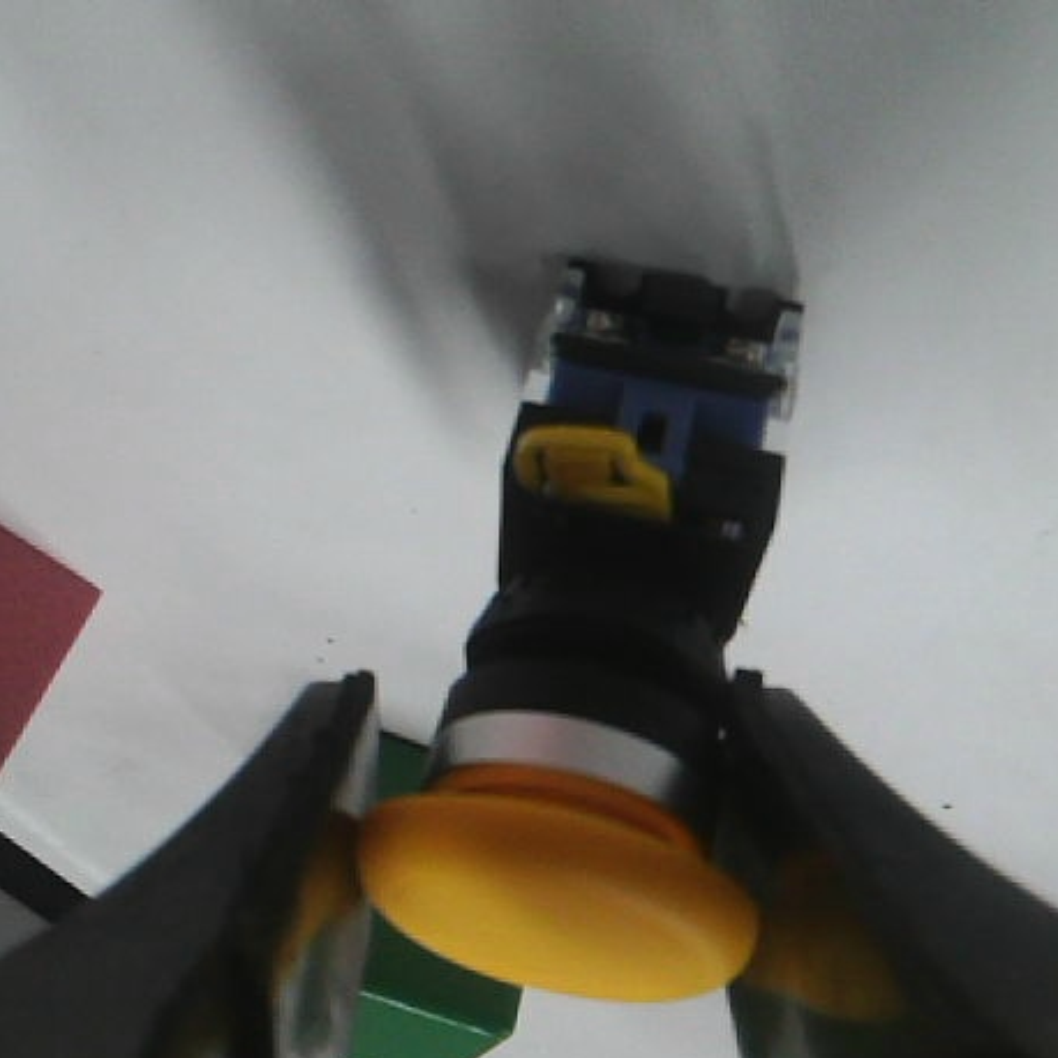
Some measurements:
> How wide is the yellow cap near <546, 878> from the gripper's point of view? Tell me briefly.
I'd put it at 1.9 cm.
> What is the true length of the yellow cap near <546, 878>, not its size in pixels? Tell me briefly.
It's about 3.4 cm long.
